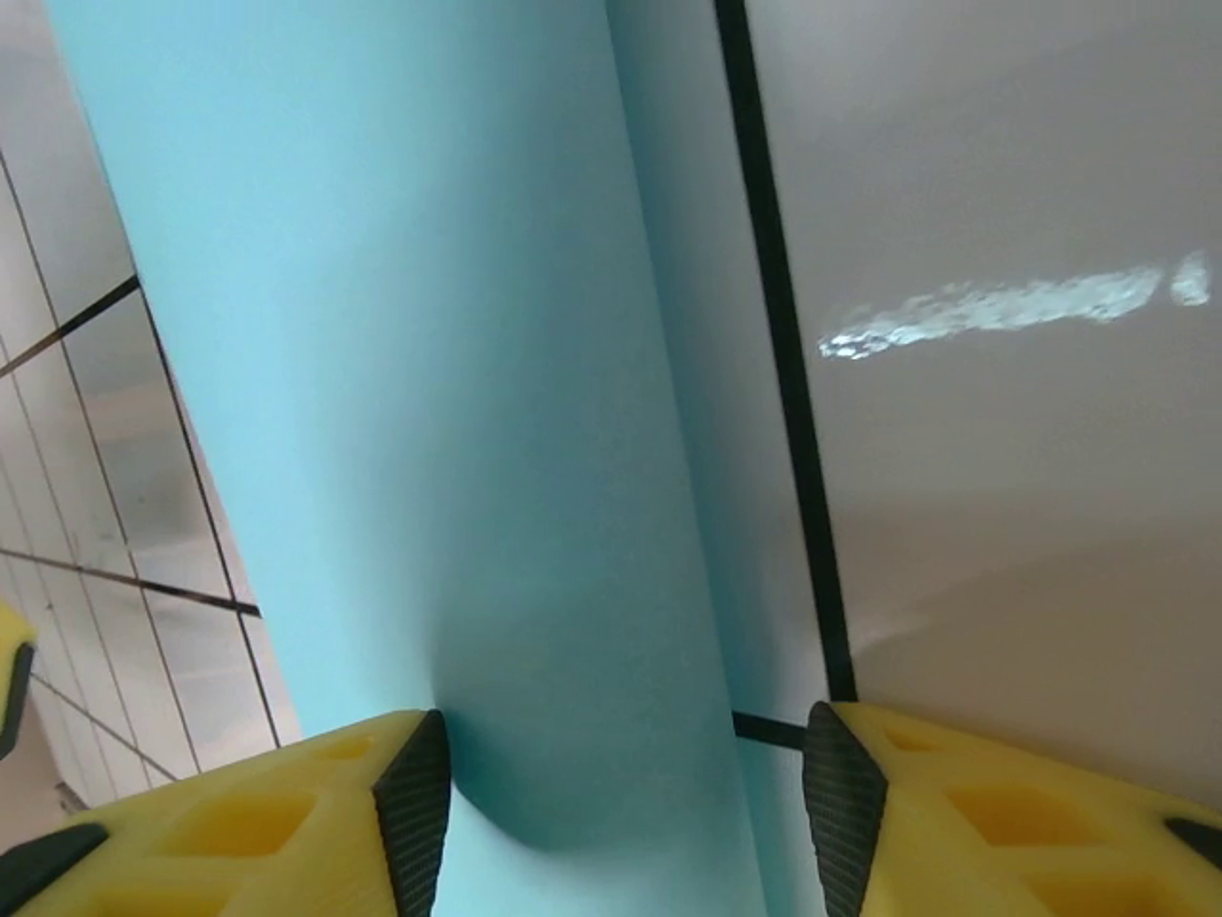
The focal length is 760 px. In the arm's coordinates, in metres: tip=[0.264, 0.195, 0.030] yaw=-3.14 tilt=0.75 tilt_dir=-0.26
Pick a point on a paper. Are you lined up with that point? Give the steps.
Paper: pixel (478, 421)
Spot straight below the gripper: (627, 745)
Offset right in the image ≈ -0.009 m
Offset up in the image ≈ 0.042 m
Image right, in the arm's axes = (cos(yaw), sin(yaw)) = (cos(-3.14), sin(-3.14)) = (-1.000, -0.002)
Image up, in the arm's axes = (-sin(yaw), cos(yaw)) = (0.002, -1.000)
Move = offset right × image right + offset up × image up = -0.009 × (-1.000, -0.002) + 0.042 × (0.002, -1.000) = (0.009, -0.042) m
Target = tip + move = (0.264, 0.195) + (0.009, -0.042) = (0.273, 0.153) m
Distance to move = √(0.009² + (-0.042)²) = 0.043 m
Lined up (within 0.02 m)? 0.043 ≥ 0.02, so no
